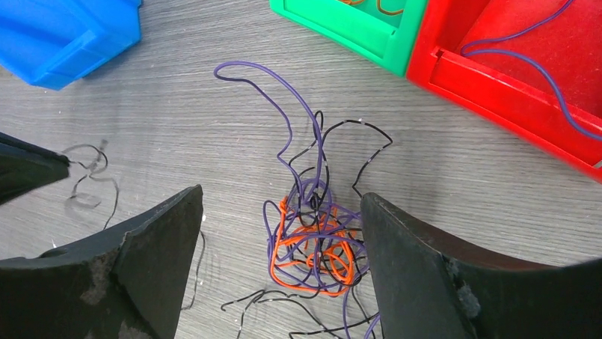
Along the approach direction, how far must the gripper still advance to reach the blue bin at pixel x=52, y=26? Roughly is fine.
313 mm
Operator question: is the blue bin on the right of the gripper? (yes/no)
no
